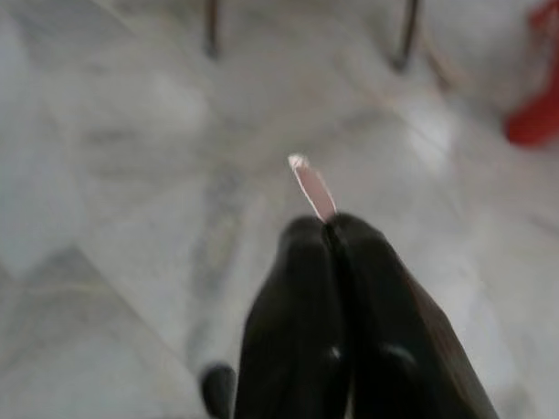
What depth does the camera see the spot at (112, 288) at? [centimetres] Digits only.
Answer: 69.1
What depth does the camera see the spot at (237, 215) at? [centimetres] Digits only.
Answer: 72.9
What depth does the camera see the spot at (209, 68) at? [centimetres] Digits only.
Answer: 83.2
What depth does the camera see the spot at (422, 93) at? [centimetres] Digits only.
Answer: 82.5
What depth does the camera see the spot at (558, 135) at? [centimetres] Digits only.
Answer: 82.3
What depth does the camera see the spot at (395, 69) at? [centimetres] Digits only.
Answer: 83.4
